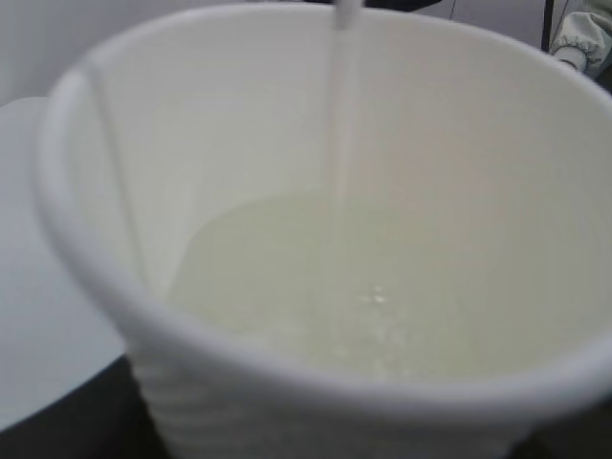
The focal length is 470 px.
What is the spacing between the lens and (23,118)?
564mm

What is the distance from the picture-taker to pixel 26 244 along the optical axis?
0.384m

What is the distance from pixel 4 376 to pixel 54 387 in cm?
3.3

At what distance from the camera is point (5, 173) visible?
466 millimetres

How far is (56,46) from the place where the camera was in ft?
1.934

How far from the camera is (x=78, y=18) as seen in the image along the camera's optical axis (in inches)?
23.08

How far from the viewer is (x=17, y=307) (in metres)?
0.330

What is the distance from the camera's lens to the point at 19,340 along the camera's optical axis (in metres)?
0.307

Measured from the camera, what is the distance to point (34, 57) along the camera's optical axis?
1.911ft

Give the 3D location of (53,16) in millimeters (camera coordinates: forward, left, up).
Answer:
(571, 304, 237)

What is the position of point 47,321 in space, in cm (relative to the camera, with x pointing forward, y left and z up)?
(32.2, 17.5, -7.3)

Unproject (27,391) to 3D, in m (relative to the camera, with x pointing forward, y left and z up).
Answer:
(0.279, 0.164, -0.105)

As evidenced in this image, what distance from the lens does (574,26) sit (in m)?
0.976

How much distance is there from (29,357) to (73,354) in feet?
0.085

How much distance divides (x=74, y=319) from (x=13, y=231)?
0.407 feet

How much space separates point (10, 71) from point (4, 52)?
24mm
